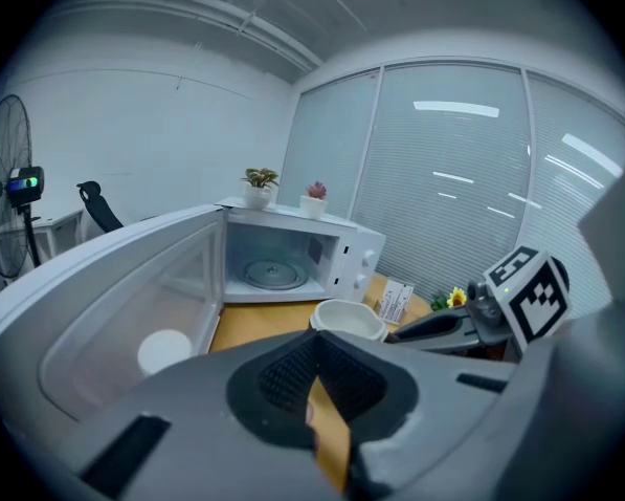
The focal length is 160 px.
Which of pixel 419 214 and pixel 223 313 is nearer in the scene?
pixel 223 313

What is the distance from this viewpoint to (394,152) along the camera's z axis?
0.929 m

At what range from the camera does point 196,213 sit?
0.599 feet

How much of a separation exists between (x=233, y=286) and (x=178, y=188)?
5.596ft

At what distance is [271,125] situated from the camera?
1.646 meters

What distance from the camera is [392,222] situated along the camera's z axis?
0.993m

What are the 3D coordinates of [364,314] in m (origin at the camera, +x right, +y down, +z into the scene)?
(0.074, 0.092, 0.209)

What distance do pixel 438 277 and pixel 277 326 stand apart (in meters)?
0.945

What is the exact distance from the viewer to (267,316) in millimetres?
391

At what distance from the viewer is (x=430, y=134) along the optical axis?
28.77 inches

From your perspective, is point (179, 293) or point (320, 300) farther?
point (320, 300)

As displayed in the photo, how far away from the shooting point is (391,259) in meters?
1.013

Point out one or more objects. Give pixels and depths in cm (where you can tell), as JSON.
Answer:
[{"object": "glass turntable", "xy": [270, 273]}, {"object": "cup", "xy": [346, 317], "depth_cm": 21.3}]

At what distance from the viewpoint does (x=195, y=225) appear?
0.178 meters

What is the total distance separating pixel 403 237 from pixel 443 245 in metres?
0.254

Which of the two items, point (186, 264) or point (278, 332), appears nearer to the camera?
point (186, 264)

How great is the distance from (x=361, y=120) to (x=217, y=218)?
144.6cm

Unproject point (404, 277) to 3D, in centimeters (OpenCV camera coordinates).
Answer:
(61.1, 17.8, 94.6)
